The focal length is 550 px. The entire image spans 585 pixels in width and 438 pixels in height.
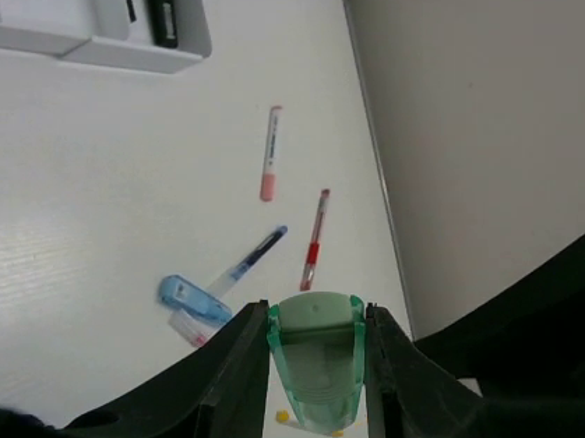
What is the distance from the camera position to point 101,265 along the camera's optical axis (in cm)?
45.0

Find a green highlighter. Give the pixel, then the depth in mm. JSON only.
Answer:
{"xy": [316, 361], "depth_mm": 147}

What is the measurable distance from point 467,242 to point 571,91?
0.928 feet

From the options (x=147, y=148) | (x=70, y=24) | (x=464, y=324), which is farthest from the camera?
(x=147, y=148)

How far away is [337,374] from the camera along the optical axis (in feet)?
0.503

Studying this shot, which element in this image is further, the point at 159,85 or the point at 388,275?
the point at 388,275

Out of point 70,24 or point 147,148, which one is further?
point 147,148

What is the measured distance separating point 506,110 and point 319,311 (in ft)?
2.588

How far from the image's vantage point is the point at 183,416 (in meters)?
0.073

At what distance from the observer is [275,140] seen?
2.182ft

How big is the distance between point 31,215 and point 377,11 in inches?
27.78

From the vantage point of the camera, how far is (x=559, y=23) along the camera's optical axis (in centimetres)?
76.8

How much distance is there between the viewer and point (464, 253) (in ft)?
2.979

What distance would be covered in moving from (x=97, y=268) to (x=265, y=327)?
1.145 feet

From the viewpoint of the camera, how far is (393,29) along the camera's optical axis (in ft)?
3.009

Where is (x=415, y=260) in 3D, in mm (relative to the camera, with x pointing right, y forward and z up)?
(220, 961, -74)

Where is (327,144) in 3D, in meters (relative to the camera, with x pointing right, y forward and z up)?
(0.049, 0.758, 0.102)

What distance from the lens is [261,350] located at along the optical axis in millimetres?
123
